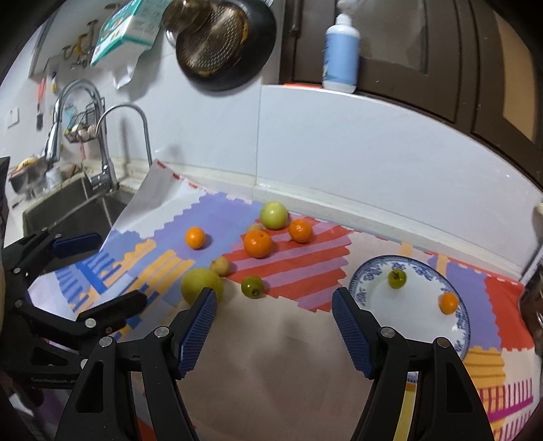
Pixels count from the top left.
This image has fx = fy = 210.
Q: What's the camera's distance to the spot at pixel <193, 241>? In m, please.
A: 0.299 meters
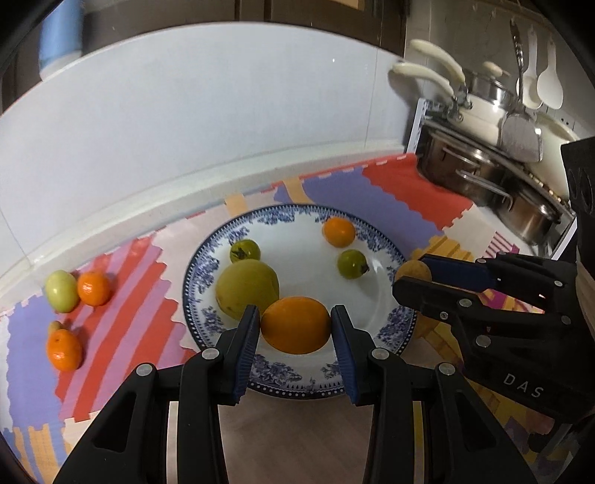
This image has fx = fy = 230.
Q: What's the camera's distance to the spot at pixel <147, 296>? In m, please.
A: 0.189 meters
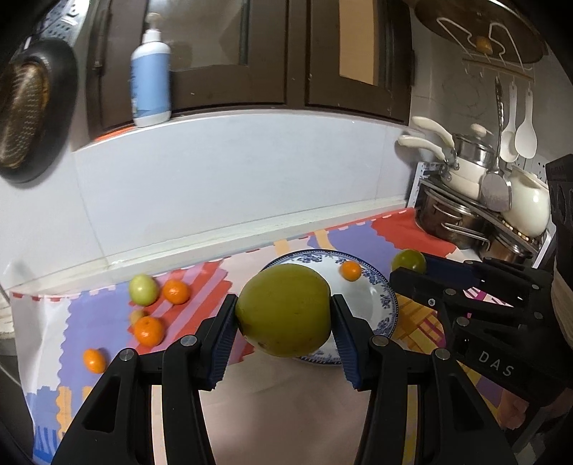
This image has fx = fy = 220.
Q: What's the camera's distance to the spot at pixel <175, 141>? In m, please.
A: 0.255 meters
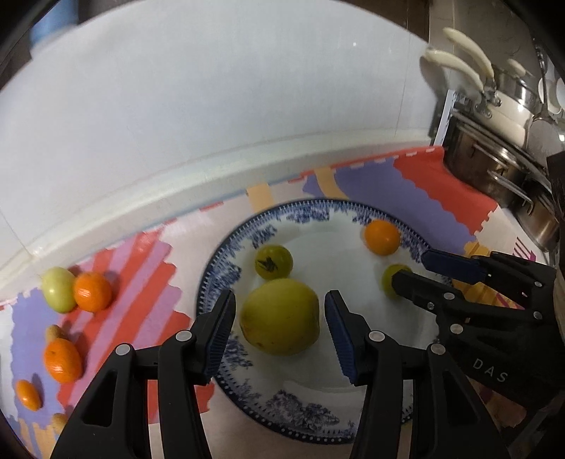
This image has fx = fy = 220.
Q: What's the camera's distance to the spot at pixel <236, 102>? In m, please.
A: 0.176 meters
